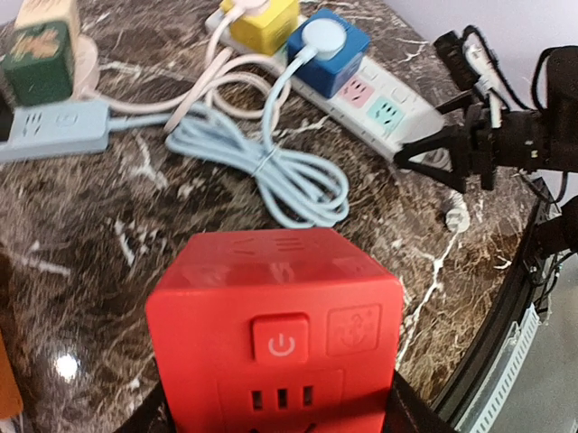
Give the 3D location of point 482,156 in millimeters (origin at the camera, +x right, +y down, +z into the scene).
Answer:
(180, -55, 233)

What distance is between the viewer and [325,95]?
0.977 feet

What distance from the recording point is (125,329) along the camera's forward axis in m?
0.210

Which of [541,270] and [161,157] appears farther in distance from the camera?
[541,270]

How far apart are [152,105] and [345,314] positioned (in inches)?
10.96

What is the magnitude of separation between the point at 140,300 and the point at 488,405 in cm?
42.4

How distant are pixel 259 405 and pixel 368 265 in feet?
0.156

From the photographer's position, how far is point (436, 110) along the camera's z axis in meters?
0.319

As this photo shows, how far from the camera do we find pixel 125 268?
22.6cm

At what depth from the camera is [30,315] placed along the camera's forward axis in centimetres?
18.3

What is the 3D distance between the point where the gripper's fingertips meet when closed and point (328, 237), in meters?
0.051

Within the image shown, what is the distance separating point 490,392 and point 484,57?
39.6cm

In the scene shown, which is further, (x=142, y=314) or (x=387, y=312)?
(x=142, y=314)

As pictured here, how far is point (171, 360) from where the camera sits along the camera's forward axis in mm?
67

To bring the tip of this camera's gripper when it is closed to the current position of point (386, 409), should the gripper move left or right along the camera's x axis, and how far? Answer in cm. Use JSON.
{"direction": "right", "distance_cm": 2.9}

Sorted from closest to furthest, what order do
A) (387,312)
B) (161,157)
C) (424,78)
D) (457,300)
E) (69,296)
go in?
(387,312) < (69,296) < (161,157) < (457,300) < (424,78)

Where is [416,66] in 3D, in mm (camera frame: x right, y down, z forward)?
(248, -278, 485)

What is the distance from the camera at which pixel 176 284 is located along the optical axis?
7.0 centimetres

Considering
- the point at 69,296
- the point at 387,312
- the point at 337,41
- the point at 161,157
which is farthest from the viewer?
the point at 161,157

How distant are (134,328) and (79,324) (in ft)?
0.152

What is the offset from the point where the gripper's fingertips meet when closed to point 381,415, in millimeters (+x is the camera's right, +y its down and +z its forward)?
(27, 5, -16)

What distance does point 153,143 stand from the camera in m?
0.269

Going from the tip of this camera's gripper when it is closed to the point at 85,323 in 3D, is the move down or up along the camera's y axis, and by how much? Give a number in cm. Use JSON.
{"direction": "down", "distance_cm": 2.8}

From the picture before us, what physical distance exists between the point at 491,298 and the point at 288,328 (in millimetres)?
415

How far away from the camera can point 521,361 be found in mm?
335

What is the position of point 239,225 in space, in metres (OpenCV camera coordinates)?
(-0.036, 0.007, 0.271)

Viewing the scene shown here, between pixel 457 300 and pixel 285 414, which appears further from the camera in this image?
pixel 457 300
